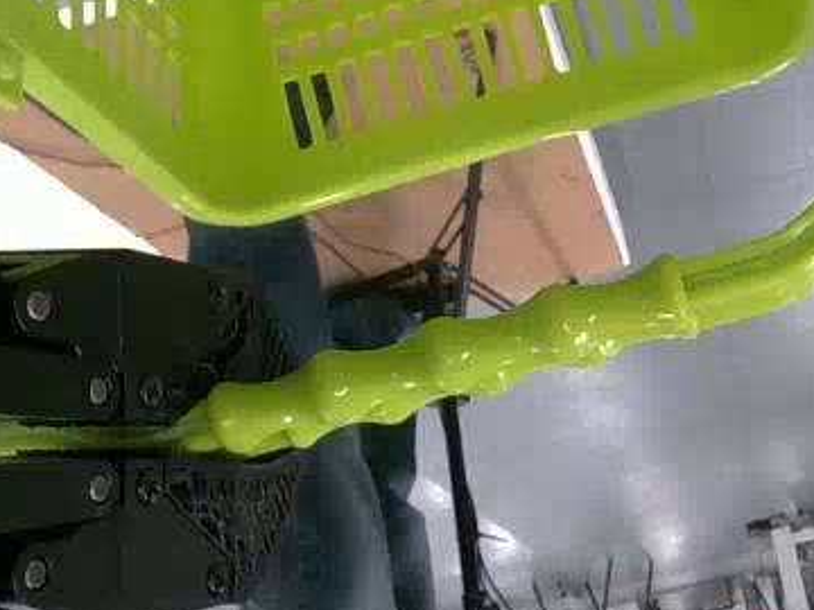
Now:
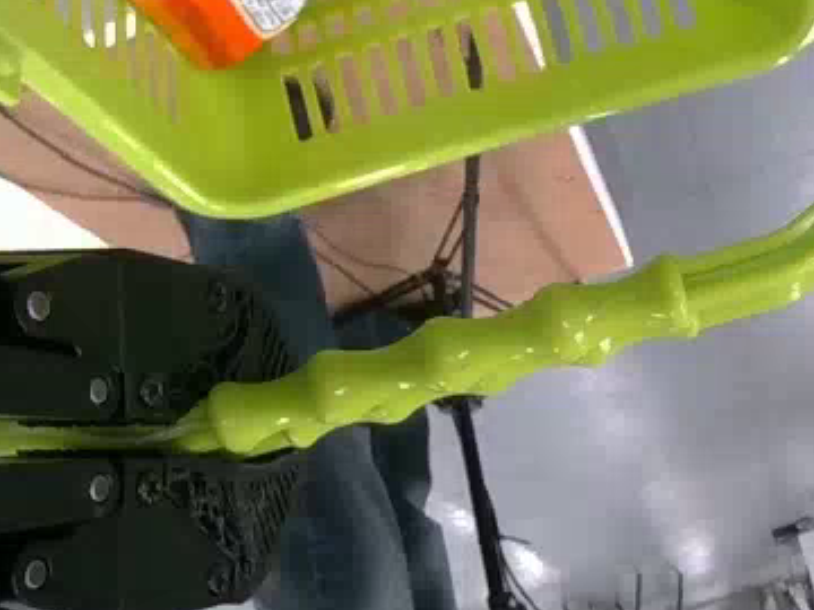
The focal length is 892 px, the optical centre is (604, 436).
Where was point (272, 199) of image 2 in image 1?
moved
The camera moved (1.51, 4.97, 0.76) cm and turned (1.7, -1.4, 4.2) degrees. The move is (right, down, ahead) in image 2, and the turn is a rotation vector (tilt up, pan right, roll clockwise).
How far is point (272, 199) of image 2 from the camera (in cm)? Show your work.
Same point in image 1: it moved, so can't triangulate
Depth ≈ 36.8 cm
